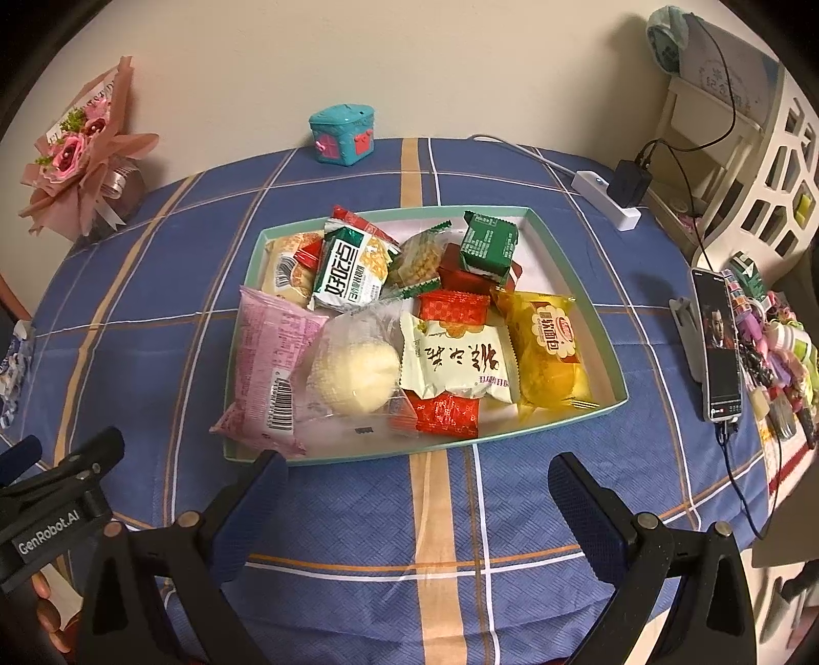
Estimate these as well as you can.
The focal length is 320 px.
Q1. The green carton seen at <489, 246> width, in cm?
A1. 4.1 cm.

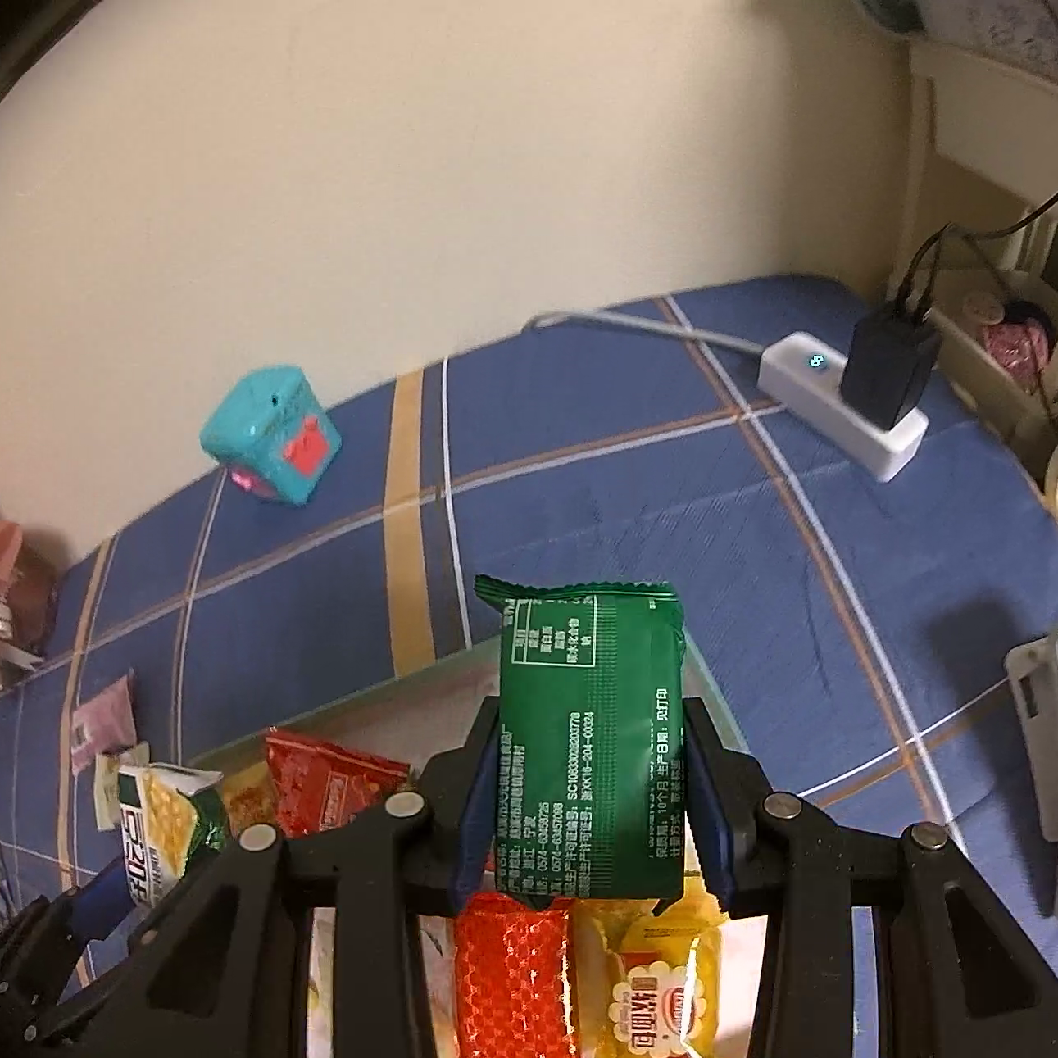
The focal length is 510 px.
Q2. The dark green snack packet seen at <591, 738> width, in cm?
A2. 3.9 cm.

